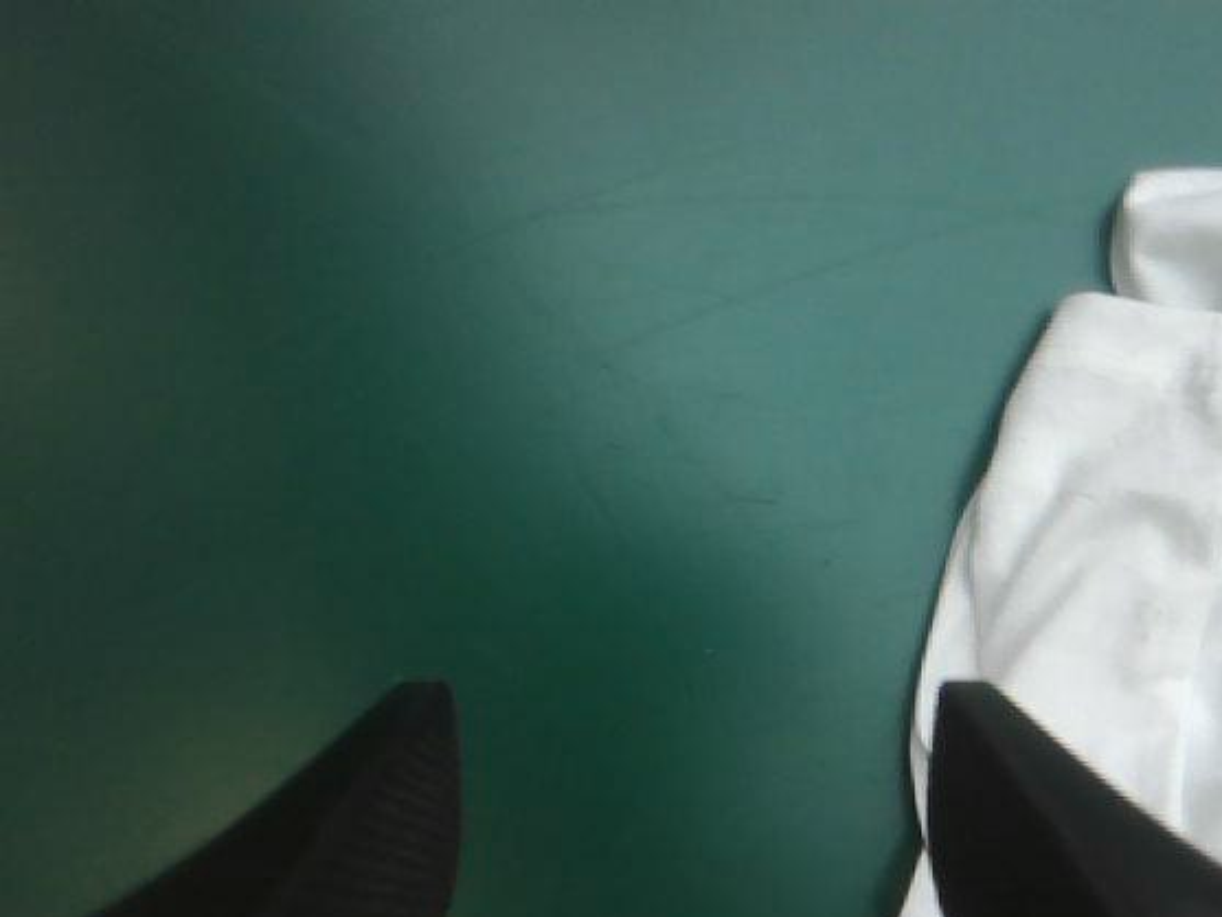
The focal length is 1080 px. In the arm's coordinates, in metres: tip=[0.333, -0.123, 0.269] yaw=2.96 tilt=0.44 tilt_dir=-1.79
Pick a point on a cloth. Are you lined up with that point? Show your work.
Cloth: pixel (1177, 547)
Going straight down, the gripper lands at: (690, 633)
Gap right in the picture ≈ 0.140 m
Gap up in the picture ≈ 0.021 m
Picture right, in the arm's axes = (cos(yaw), sin(yaw)) = (cos(2.96), sin(2.96)) = (-0.984, 0.181)
Picture up, in the arm's axes = (-sin(yaw), cos(yaw)) = (-0.181, -0.984)
Move = gap right × picture right + gap up × picture up = 0.140 × (-0.984, 0.181) + 0.021 × (-0.181, -0.984) = (-0.142, 0.005) m
New position = tip + move = (0.333, -0.123) + (-0.142, 0.005) = (0.191, -0.118) m
Length of the move = √((-0.142)² + 0.005²) = 0.142 m
Lined up (within 0.02 m)? 0.142 ≥ 0.02, so no
